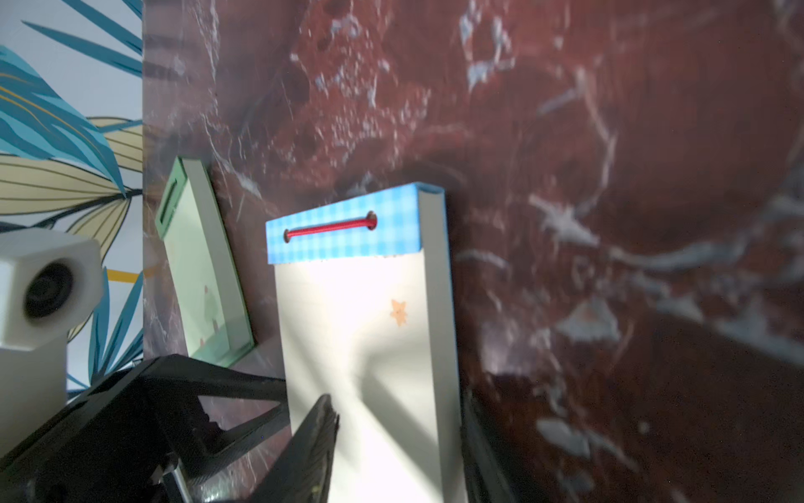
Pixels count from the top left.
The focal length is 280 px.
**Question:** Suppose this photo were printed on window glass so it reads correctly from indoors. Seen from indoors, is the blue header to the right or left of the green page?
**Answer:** right

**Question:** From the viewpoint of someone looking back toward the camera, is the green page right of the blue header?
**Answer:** yes

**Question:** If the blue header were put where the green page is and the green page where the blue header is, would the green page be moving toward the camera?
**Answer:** yes

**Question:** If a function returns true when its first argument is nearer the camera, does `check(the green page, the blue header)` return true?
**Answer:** no

